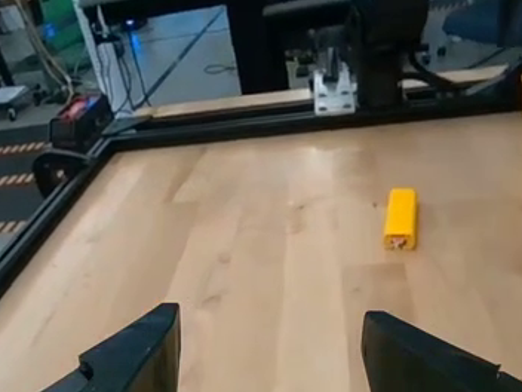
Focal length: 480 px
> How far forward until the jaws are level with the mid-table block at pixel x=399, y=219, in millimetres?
About 292 mm
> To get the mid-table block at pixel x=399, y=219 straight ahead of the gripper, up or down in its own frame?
Down
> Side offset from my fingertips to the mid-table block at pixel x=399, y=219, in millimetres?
123 mm to the right
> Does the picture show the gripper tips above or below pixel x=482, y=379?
Above
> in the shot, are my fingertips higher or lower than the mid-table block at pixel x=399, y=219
Lower
